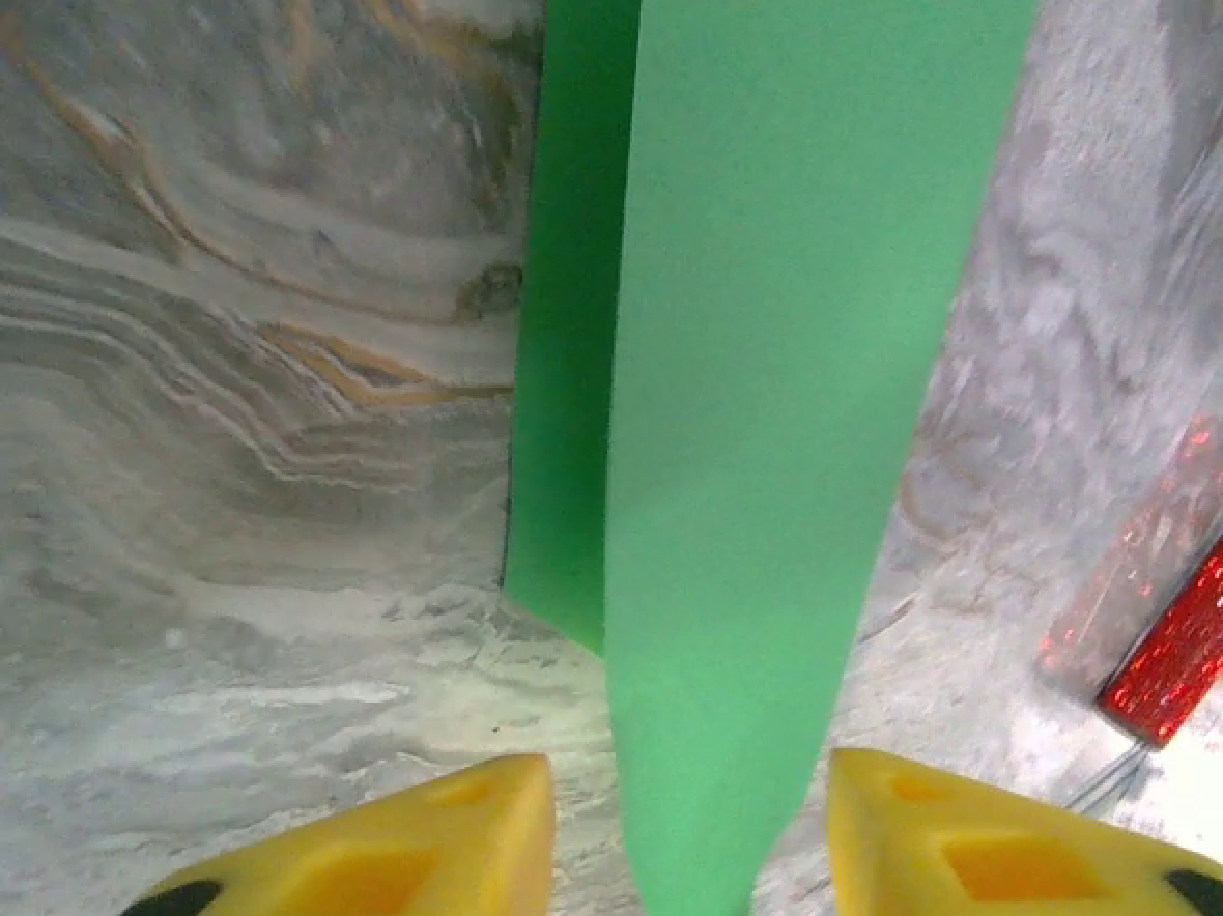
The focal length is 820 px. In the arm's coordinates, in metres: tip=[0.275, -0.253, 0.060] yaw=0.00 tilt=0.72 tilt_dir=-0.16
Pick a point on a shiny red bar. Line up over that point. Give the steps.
Shiny red bar: pixel (1213, 614)
Going straight down, the gripper lands at: (476, 592)
Gap right in the image ≈ 0.395 m
Gap up in the image ≈ -0.209 m
Image right, in the arm's axes = (cos(yaw), sin(yaw)) = (cos(0.00), sin(0.00)) = (1.000, 0.000)
Image up, in the arm's axes = (-sin(yaw), cos(yaw)) = (0.000, 1.000)
Move = gap right × image right + gap up × image up = 0.395 × (1.000, 0.000) + (-0.209) × (0.000, 1.000) = (0.395, -0.209) m
New position = tip + move = (0.275, -0.253) + (0.395, -0.209) = (0.670, -0.462) m
Length of the move = √(0.395² + (-0.209)²) = 0.447 m
Lined up already (within 0.02 m)? 0.447 ≥ 0.02, so no
